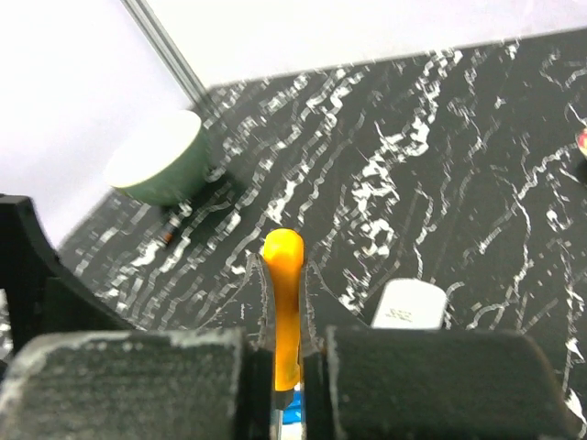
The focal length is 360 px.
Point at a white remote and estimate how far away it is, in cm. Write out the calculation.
Pixel: (413, 304)
Endpoints: (379, 302), (446, 305)
Size in the image = sqrt((446 - 379)^2 + (305 - 302)^2) = 67 px
Physical size: about 4.7 cm
Distance from the camera = focal length * physical size / size in the image = 360 * 4.7 / 67 = 25.3 cm
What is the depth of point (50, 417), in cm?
3.2
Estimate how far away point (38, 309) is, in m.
0.196
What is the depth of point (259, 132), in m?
0.562
